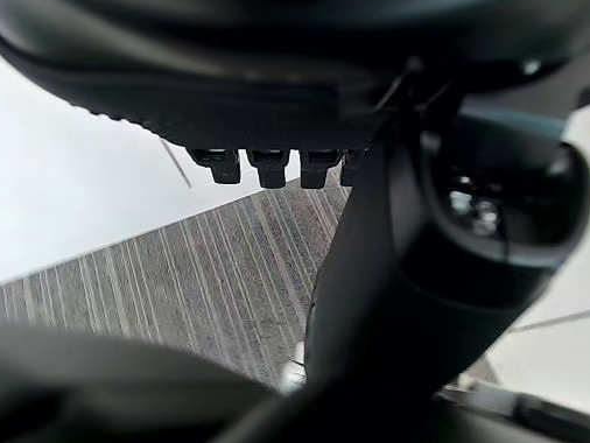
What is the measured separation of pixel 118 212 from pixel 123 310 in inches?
7.27

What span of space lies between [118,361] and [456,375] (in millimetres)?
87

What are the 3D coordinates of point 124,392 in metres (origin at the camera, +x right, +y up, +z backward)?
(-0.032, -0.032, -0.064)

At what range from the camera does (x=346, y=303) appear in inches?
2.57

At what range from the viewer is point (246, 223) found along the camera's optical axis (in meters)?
0.70

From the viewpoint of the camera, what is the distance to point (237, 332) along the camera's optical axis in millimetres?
617

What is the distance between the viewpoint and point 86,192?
538mm

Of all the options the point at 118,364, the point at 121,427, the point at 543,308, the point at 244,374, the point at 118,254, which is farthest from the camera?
the point at 118,254

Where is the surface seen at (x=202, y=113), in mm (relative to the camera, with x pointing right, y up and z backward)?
(-17, 19, -63)

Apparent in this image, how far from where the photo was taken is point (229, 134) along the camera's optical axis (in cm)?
7.4

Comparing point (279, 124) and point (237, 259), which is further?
point (237, 259)

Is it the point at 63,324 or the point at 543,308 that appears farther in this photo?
the point at 63,324

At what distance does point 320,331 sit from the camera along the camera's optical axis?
78 mm

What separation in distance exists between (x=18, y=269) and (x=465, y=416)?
82.5 centimetres

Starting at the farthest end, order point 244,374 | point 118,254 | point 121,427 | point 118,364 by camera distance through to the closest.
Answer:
point 118,254 → point 244,374 → point 118,364 → point 121,427

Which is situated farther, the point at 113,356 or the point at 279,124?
the point at 113,356

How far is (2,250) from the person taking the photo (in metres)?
0.59

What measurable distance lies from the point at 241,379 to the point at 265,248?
595mm

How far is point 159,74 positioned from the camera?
0.05 meters

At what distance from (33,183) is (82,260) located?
0.773 feet

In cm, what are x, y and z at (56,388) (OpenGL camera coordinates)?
(-4.5, -3.1, -6.3)

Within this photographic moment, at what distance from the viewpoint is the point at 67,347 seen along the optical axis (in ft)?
0.35

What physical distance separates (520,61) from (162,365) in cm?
10.1
